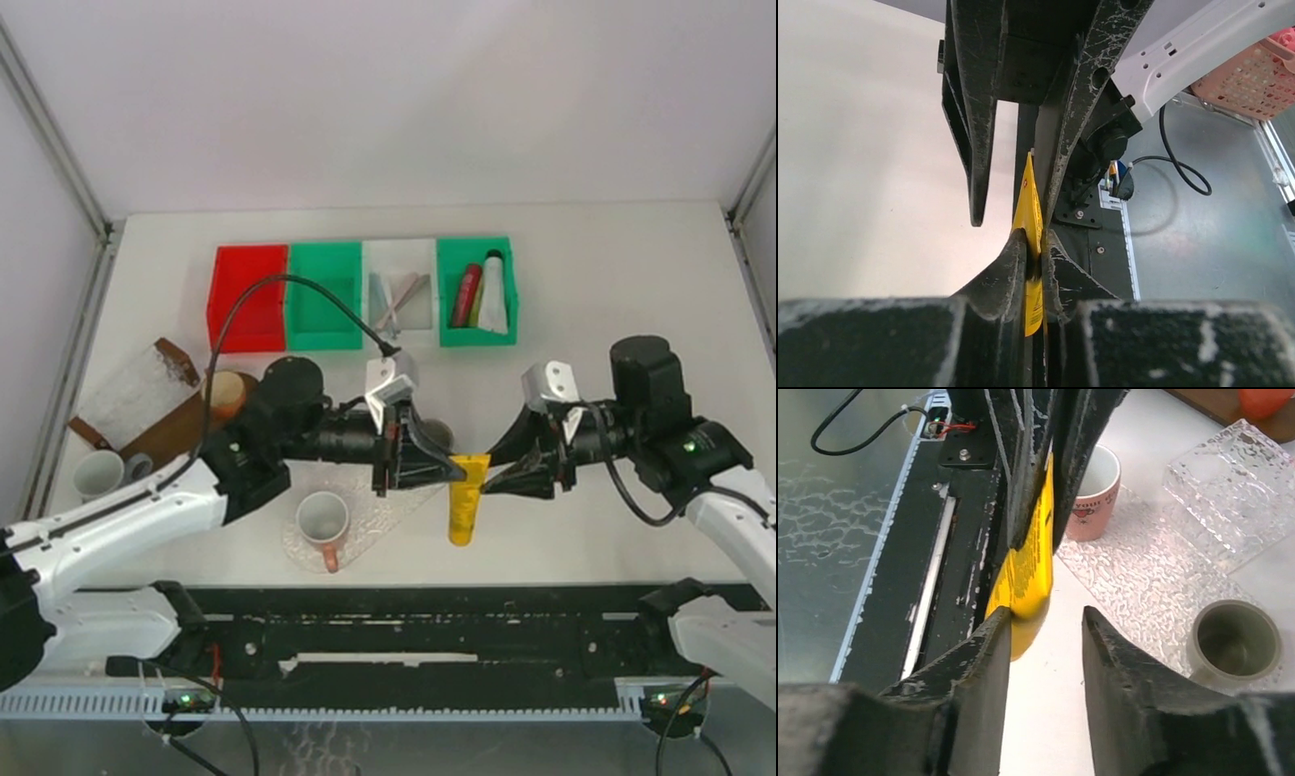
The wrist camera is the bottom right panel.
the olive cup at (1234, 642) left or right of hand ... right
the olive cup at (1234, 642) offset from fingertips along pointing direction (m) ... 0.08
